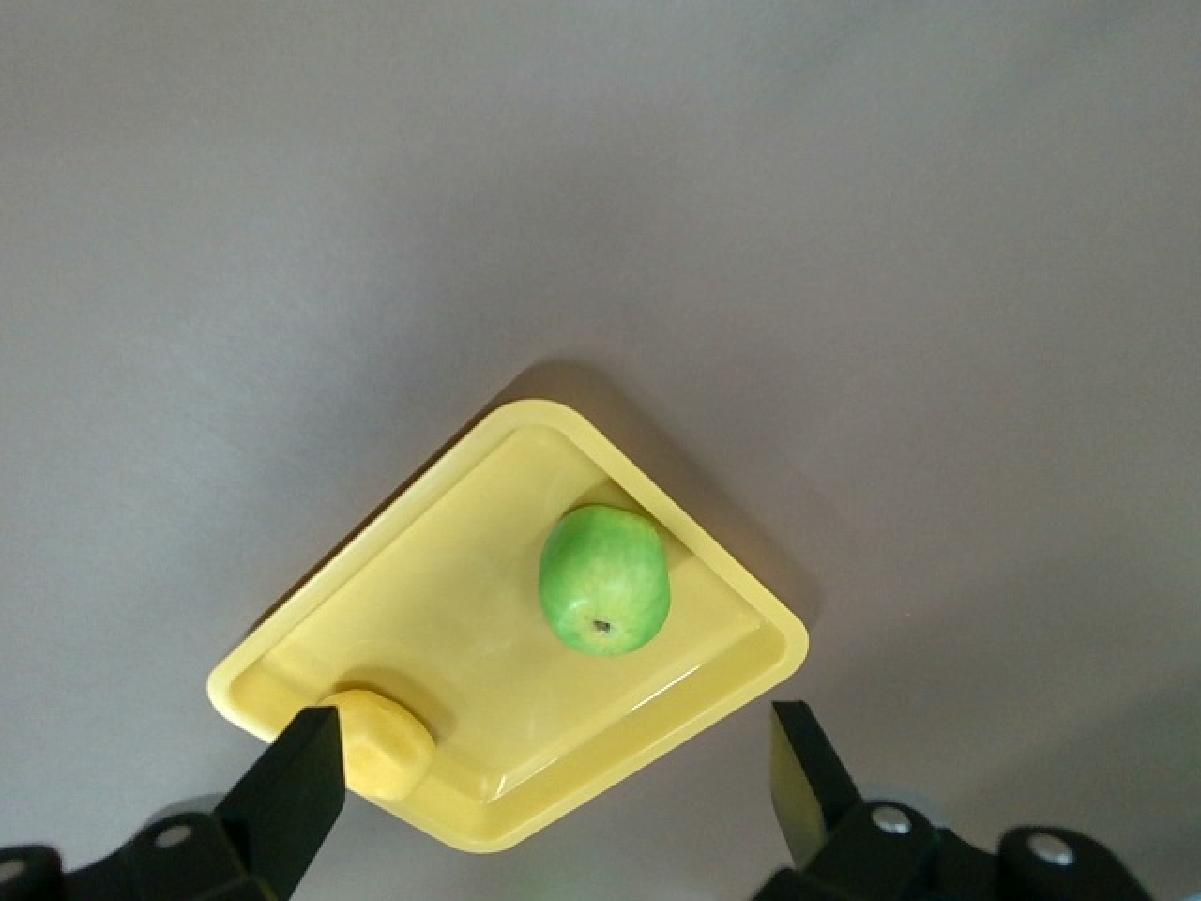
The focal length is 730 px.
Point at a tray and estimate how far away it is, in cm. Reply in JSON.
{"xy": [451, 601], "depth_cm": 47.4}
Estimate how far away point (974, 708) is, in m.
0.54
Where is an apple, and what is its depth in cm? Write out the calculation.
Pixel: (605, 579)
Opposite edges: (605, 505), (605, 656)
Span in pixels = 656 - 505 = 151 px
Real span: about 8.4 cm
Distance from the camera = focal length * real span / span in pixels = 730 * 8.4 / 151 = 40.6 cm
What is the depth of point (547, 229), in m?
0.36
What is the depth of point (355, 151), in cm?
34.1
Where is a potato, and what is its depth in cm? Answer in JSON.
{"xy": [387, 742], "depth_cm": 49.3}
